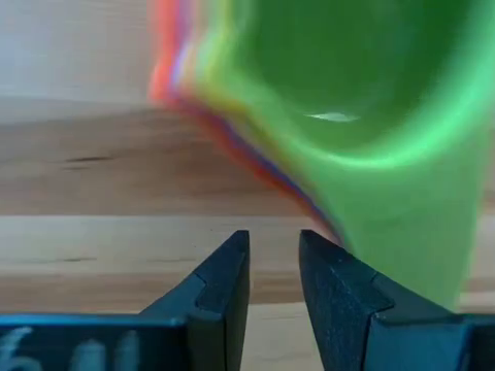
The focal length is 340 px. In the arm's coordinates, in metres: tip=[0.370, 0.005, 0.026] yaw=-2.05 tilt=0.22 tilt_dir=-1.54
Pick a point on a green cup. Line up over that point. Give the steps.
Green cup: pixel (380, 94)
Going straight down, the gripper lands at: (254, 211)
Gap right in the picture ≈ 0.055 m
Gap up in the picture ≈ 0.050 m
Picture right, in the arm's axes = (cos(yaw), sin(yaw)) = (cos(-2.05), sin(-2.05)) = (-0.461, -0.887)
Picture up, in the arm's axes = (-sin(yaw), cos(yaw)) = (0.887, -0.461)
Move = gap right × picture right + gap up × picture up = 0.055 × (-0.461, -0.887) + 0.050 × (0.887, -0.461) = (0.019, -0.072) m
New position = tip + move = (0.370, 0.005) + (0.019, -0.072) = (0.389, -0.067) m
Length of the move = √(0.019² + (-0.072)²) = 0.074 m
Already lined up (within 0.02 m)? 0.074 ≥ 0.02, so no
